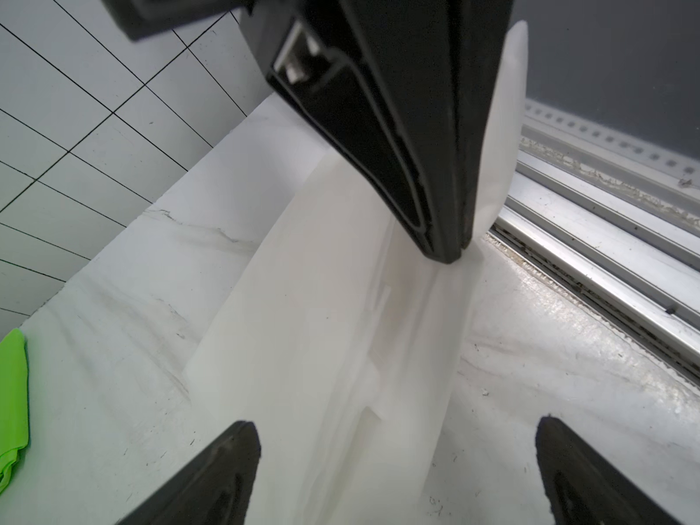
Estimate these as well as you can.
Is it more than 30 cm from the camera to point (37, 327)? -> yes
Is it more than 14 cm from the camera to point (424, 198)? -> no
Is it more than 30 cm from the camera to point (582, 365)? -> no
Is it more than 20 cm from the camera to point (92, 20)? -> yes
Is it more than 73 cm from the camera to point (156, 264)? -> no
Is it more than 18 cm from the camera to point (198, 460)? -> no
